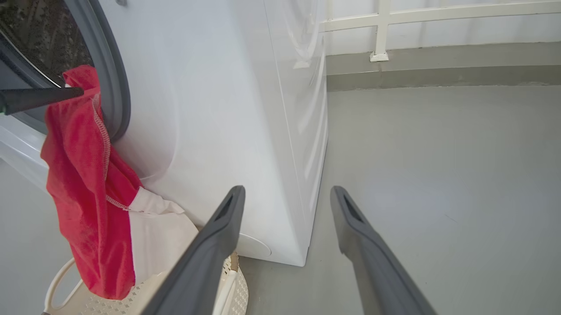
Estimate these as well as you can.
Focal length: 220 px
depth from camera for the spot at pixel (390, 162)
a. 3259 mm
b. 1825 mm
c. 1022 mm
d. 572 mm

d.

Less than 300 mm between the lens and the spot at pixel (221, 51)?
a. Yes
b. No

a.

Which has the larger depth value, the spot at pixel (454, 240) or the spot at pixel (124, 26)?
a. the spot at pixel (124, 26)
b. the spot at pixel (454, 240)

b.

Please report the distance between the lens and the spot at pixel (158, 141).
a. 1406 mm
b. 257 mm
c. 798 mm
d. 453 mm

b.

Give me the depth of the spot at pixel (153, 183).
a. 31 mm
b. 141 mm
c. 300 mm
d. 67 mm

c.

The spot at pixel (503, 177) is how far from the camera?
a. 471 mm
b. 251 mm

a.

what's the real distance the spot at pixel (454, 240) to the spot at pixel (503, 177)
a. 60 mm
b. 231 mm
c. 31 mm
d. 118 mm

b.

